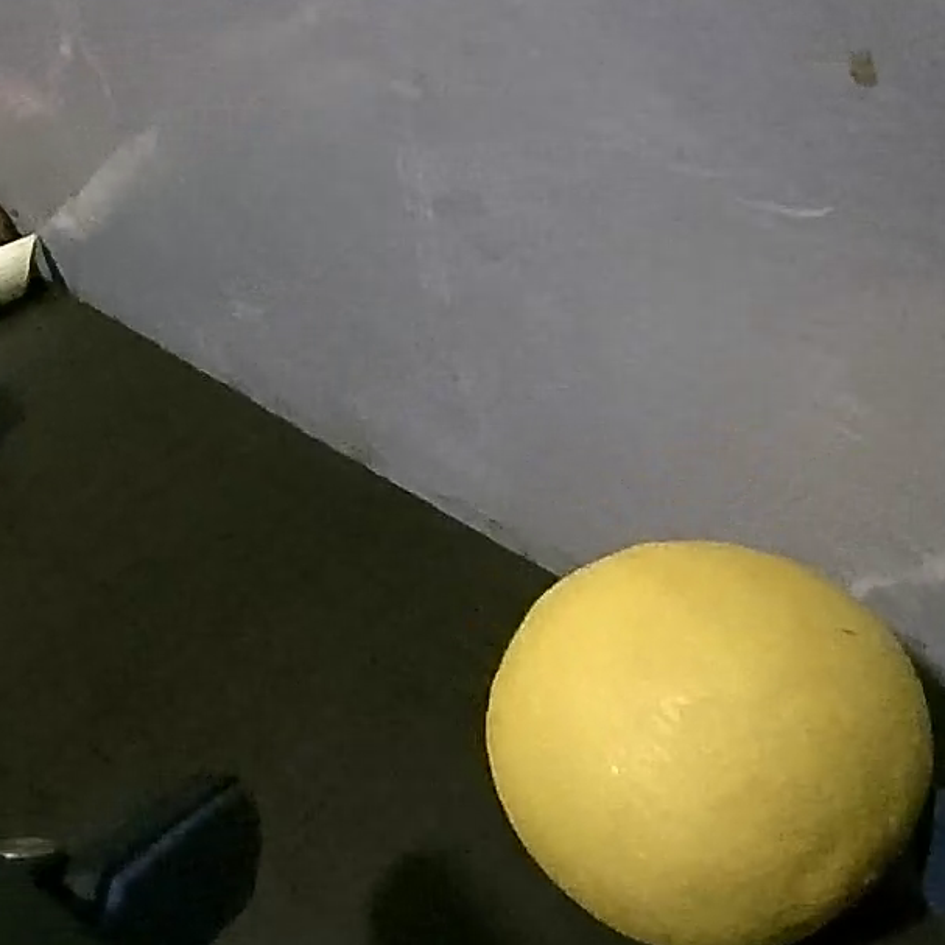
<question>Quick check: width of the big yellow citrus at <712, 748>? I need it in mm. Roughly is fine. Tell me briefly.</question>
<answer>roughly 59 millimeters</answer>
